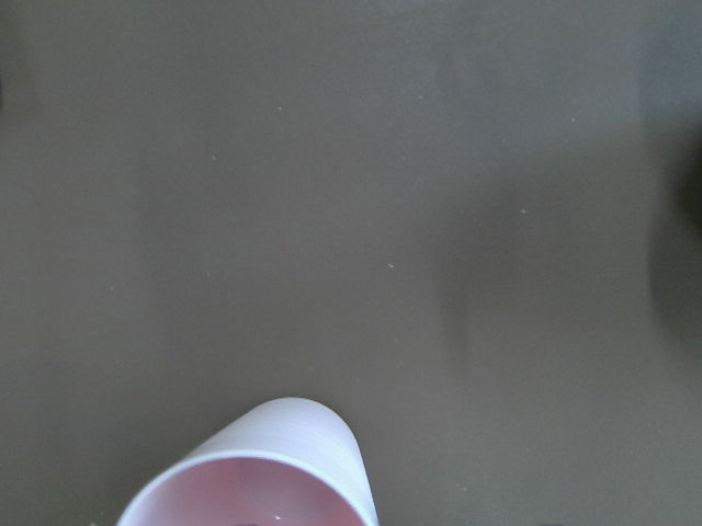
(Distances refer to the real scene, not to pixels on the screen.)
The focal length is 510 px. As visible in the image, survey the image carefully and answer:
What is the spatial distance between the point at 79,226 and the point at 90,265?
18 mm

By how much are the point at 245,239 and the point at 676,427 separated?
198mm

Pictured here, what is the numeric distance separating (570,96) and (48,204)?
22.7 cm

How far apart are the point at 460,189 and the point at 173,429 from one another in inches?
6.33

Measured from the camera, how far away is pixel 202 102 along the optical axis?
217 millimetres

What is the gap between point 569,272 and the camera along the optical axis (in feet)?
0.693

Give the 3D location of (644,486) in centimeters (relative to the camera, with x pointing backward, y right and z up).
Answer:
(-21.2, 12.2, -9.4)

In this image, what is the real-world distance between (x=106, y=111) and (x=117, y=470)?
0.515ft

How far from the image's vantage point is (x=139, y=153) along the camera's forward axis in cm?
21.9

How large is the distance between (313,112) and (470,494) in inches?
6.91

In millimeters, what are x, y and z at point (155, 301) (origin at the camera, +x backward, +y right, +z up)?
(-220, -85, -18)

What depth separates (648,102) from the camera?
0.208 m

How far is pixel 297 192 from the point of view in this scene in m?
0.216

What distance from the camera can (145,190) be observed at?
21.9 cm

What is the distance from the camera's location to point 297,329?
0.217 meters

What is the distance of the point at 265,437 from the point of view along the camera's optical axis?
154 mm

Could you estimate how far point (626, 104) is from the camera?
20.9cm

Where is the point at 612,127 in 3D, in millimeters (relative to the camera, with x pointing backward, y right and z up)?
(-209, 107, 55)
